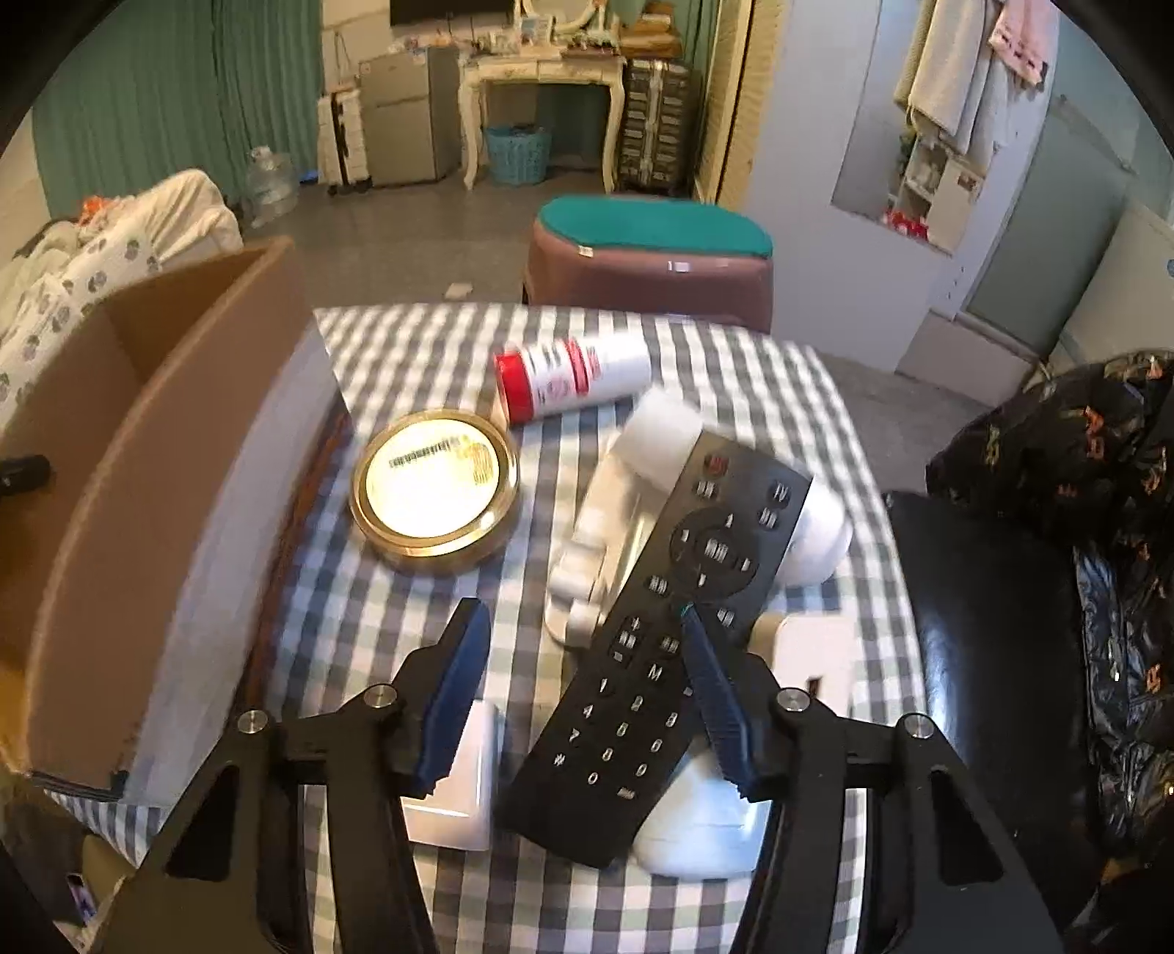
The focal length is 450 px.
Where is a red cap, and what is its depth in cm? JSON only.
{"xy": [515, 387], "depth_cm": 21.1}
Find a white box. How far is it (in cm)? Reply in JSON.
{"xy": [461, 778], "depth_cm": 11.9}
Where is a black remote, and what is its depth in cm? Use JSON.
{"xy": [660, 646], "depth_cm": 12.8}
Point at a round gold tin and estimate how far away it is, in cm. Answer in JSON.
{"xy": [434, 487], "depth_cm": 18.1}
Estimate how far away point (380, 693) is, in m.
0.072
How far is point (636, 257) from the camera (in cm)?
46.2
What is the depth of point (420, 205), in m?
1.712
